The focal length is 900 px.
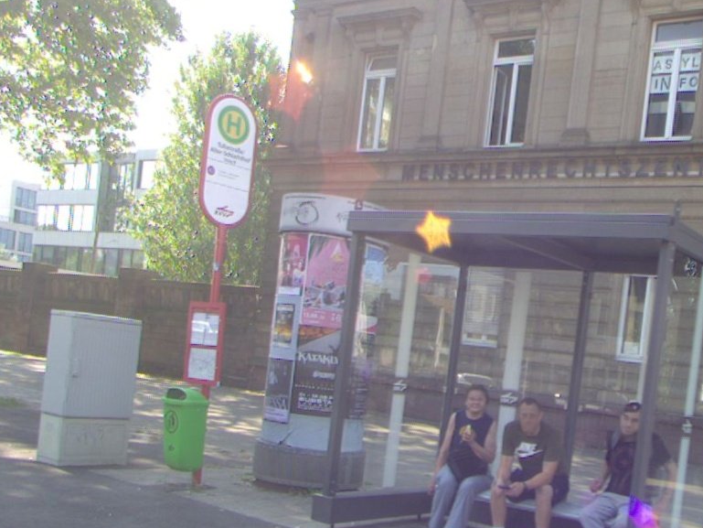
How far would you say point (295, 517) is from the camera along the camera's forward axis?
25.1 ft

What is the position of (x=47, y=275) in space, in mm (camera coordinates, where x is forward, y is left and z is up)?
(28242, 8681, -461)

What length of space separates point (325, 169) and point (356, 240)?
14.0m

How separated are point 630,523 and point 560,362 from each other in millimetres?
10536

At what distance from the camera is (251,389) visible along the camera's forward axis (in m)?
21.7

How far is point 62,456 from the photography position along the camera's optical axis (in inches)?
358

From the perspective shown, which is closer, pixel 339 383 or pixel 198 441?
pixel 339 383

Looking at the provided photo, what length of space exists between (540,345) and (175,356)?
35.0ft

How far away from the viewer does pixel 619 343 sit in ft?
52.3

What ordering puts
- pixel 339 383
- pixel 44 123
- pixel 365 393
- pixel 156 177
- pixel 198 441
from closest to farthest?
pixel 339 383, pixel 198 441, pixel 365 393, pixel 44 123, pixel 156 177

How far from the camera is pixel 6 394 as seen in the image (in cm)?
1609

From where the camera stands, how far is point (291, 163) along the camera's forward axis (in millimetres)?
21552

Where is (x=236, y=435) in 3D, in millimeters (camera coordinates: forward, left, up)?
(13407, 1653, -2404)

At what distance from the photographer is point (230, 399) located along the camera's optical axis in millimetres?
18775

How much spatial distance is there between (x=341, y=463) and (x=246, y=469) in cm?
344

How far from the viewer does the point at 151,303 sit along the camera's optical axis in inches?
982

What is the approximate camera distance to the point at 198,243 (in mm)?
39655

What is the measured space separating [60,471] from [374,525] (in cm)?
324

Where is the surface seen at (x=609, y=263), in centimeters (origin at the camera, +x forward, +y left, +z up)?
(736, -214, 3)

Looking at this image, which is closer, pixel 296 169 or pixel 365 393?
pixel 365 393

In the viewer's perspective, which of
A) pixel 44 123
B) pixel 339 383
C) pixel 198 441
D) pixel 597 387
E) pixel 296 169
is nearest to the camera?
pixel 339 383

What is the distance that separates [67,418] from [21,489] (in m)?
1.17

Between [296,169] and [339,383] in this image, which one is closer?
[339,383]
